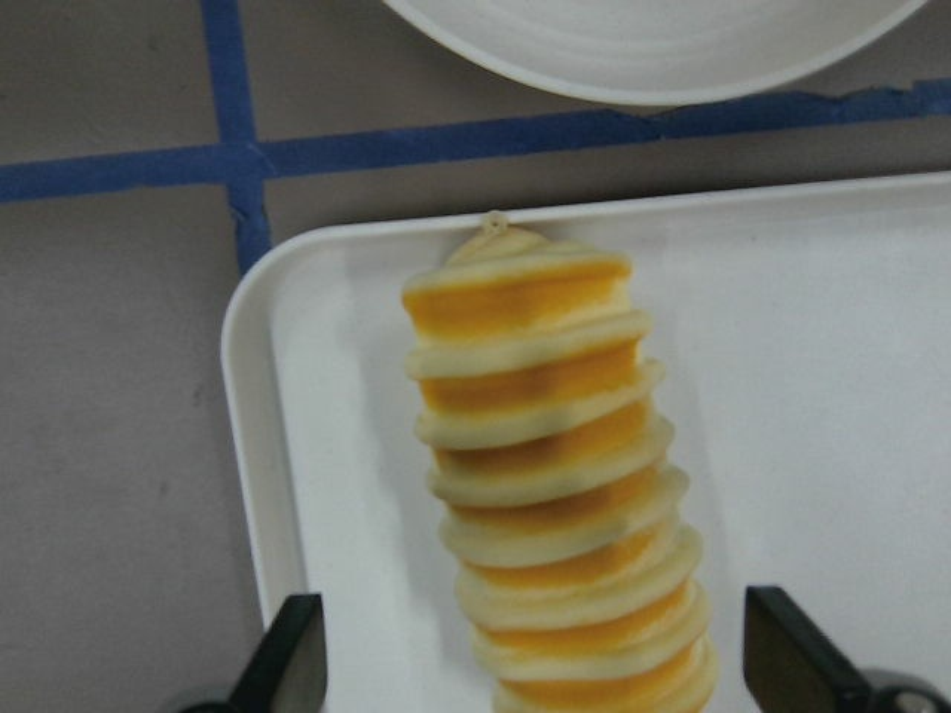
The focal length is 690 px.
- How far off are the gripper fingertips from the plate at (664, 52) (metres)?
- 0.140 metres
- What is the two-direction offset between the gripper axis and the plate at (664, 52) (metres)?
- right: 0.035 metres; up: 0.133 metres
